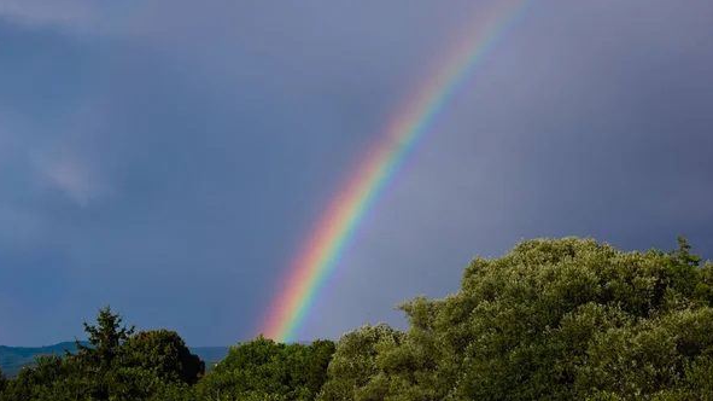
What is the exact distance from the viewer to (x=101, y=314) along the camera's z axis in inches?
2875

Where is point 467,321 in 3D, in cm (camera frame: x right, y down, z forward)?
(825, 901, 4644)

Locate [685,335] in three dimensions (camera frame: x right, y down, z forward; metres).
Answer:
(19.10, 7.80, 36.26)

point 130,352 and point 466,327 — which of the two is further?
point 130,352

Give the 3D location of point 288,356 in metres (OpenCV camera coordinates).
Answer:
(-7.72, 17.86, 71.41)

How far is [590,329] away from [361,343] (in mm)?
26557

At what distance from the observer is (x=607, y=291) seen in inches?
1698

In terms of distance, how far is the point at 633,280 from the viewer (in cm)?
4298

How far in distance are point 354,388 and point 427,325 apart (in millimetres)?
9072

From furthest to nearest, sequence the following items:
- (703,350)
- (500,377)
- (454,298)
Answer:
(454,298) > (500,377) > (703,350)

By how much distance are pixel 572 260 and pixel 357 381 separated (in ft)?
74.2

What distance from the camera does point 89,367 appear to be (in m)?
66.4

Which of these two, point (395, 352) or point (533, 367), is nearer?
point (533, 367)

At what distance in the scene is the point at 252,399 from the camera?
50.9 m

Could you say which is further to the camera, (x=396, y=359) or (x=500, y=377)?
(x=396, y=359)

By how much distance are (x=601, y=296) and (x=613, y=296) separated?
77cm

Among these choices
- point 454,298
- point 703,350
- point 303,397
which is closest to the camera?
point 703,350

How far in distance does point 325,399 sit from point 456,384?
1613 centimetres

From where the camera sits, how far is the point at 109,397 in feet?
193

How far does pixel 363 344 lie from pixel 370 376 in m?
4.86

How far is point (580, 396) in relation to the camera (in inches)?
1476

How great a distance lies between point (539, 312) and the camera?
42567 mm

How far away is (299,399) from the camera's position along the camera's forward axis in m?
55.7
